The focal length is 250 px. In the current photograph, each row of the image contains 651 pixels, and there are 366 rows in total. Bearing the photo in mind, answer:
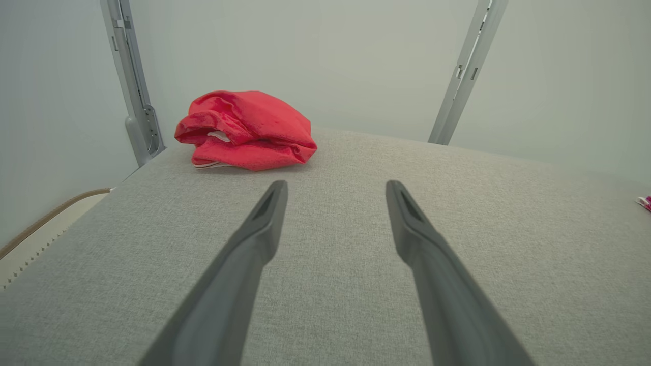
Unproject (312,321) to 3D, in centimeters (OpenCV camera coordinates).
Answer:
(-1.0, 12.4, 20.8)

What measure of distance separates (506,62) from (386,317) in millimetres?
810

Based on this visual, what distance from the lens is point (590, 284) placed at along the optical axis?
0.256 m

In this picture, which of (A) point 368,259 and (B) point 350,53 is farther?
(B) point 350,53

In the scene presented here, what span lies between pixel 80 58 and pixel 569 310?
95.4 centimetres

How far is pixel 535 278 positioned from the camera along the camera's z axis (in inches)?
10.12

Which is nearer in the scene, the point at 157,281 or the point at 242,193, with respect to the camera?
the point at 157,281

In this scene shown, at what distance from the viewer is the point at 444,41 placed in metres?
0.685

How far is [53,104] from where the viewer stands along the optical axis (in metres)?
0.497

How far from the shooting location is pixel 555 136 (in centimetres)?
79.2

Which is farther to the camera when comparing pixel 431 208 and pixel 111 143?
pixel 111 143

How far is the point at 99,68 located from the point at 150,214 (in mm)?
576

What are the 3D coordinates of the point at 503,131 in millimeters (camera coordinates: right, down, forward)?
(589, -140, 807)

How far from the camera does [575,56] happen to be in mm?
666

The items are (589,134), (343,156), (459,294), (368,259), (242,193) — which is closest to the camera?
(459,294)

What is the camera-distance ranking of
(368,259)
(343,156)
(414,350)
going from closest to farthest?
(414,350)
(368,259)
(343,156)

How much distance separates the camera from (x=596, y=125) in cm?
75.6

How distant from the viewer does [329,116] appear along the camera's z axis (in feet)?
2.709

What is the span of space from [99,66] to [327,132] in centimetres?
60.5

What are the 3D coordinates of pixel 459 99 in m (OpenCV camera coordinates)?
(0.419, -0.233, 0.769)

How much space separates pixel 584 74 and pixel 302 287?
0.989 meters

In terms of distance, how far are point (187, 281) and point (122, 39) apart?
0.810 meters

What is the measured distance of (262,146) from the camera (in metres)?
0.354
